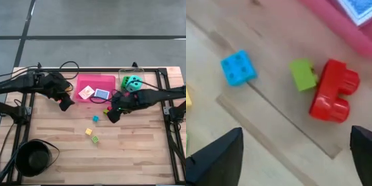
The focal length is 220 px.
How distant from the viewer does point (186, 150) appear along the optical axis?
280mm

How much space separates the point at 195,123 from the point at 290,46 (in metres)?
0.156

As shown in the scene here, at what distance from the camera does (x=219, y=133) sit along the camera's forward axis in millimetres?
275

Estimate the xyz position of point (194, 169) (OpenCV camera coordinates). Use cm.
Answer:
(-2.5, 2.3, 6.5)

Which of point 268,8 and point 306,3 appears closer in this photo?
point 306,3

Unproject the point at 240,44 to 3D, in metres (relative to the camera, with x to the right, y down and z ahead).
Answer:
(-0.048, -0.061, 0.279)

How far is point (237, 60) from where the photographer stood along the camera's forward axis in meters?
0.255

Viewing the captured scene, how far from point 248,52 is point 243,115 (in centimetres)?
7.9

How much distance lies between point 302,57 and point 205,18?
0.455 ft

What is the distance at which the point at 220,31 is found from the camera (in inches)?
11.26

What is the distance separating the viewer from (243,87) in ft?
0.898

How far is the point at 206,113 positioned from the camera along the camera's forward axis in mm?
280

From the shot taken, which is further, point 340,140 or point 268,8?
point 268,8

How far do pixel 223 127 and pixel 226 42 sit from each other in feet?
0.359

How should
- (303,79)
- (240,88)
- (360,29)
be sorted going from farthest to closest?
1. (240,88)
2. (360,29)
3. (303,79)

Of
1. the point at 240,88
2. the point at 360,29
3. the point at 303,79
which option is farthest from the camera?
the point at 240,88

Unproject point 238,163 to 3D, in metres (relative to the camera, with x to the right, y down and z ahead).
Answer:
(-0.018, 0.031, 0.095)

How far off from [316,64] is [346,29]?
58mm

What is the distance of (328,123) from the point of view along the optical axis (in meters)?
0.251

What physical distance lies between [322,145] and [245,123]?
9.5cm

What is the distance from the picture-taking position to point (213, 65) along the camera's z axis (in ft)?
0.932

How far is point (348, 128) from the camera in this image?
24.7 centimetres

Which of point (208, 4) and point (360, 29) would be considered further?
point (208, 4)
